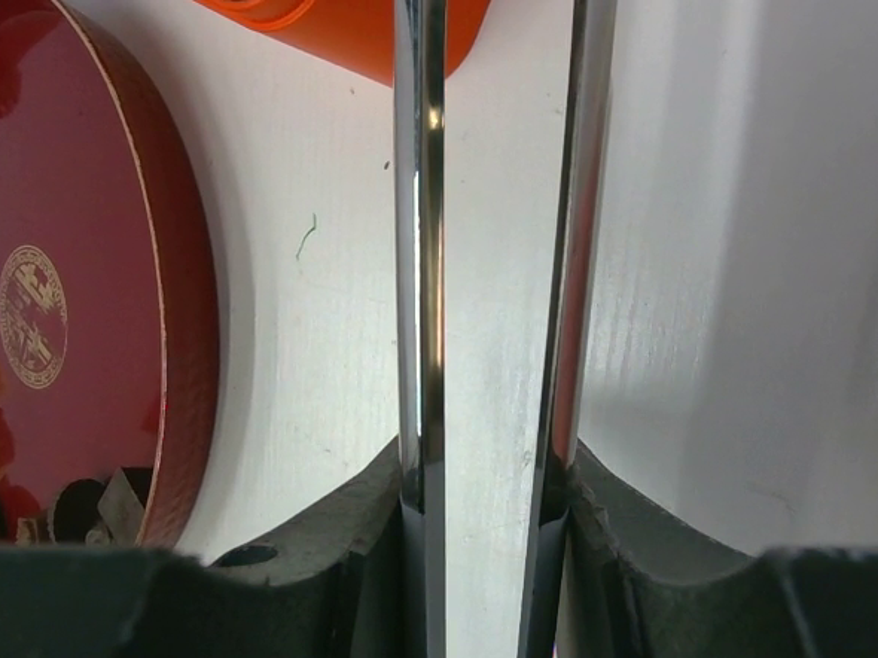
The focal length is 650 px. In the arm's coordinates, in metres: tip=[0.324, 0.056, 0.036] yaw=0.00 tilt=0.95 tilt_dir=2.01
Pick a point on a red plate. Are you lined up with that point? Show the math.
Red plate: at (37, 222)
Going straight down, the gripper lands at: (541, 415)
Error right in the image ≈ -0.265 m
Error up in the image ≈ 0.072 m
Image right, in the arm's axes = (cos(yaw), sin(yaw)) = (cos(0.00), sin(0.00)) = (1.000, 0.000)
Image up, in the arm's axes = (-sin(yaw), cos(yaw)) = (0.000, 1.000)
Move = error right × image right + error up × image up = -0.265 × (1.000, 0.000) + 0.072 × (0.000, 1.000) = (-0.265, 0.072) m
Target = tip + move = (0.324, 0.056) + (-0.265, 0.072) = (0.059, 0.128) m
Length of the move = √((-0.265)² + 0.072²) = 0.275 m
Lined up (within 0.02 m)? 0.275 ≥ 0.02, so no
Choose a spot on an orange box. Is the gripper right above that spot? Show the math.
Orange box: at (340, 30)
Going straight down, the gripper lands at: (541, 415)
Error right in the image ≈ -0.031 m
Error up in the image ≈ 0.092 m
Image right, in the arm's axes = (cos(yaw), sin(yaw)) = (cos(0.00), sin(0.00)) = (1.000, 0.000)
Image up, in the arm's axes = (-sin(yaw), cos(yaw)) = (0.000, 1.000)
Move = error right × image right + error up × image up = -0.031 × (1.000, 0.000) + 0.092 × (0.000, 1.000) = (-0.031, 0.092) m
Target = tip + move = (0.324, 0.056) + (-0.031, 0.092) = (0.293, 0.148) m
Length of the move = √((-0.031)² + 0.092²) = 0.097 m
Lined up (within 0.02 m)? 0.097 ≥ 0.02, so no
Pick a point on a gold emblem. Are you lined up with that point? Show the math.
Gold emblem: at (29, 294)
Going straight down, the gripper lands at: (541, 415)
Error right in the image ≈ -0.278 m
Error up in the image ≈ 0.039 m
Image right, in the arm's axes = (cos(yaw), sin(yaw)) = (cos(0.00), sin(0.00)) = (1.000, 0.000)
Image up, in the arm's axes = (-sin(yaw), cos(yaw)) = (0.000, 1.000)
Move = error right × image right + error up × image up = -0.278 × (1.000, 0.000) + 0.039 × (0.000, 1.000) = (-0.278, 0.039) m
Target = tip + move = (0.324, 0.056) + (-0.278, 0.039) = (0.046, 0.095) m
Length of the move = √((-0.278)² + 0.039²) = 0.281 m
Lined up (within 0.02 m)? 0.281 ≥ 0.02, so no
